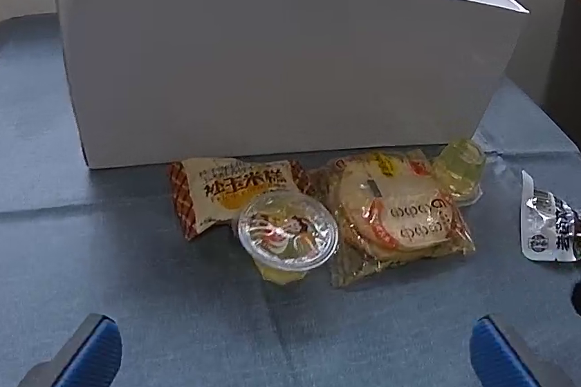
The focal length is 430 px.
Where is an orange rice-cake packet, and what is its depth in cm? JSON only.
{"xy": [231, 193], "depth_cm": 22.4}
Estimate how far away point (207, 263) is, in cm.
21.5
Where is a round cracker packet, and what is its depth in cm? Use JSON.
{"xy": [397, 217], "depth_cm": 23.4}
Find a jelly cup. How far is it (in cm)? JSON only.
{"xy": [288, 236], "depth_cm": 19.8}
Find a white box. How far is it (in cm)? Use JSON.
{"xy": [286, 75], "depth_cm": 23.3}
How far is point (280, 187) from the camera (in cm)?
23.4
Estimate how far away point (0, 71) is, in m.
0.305
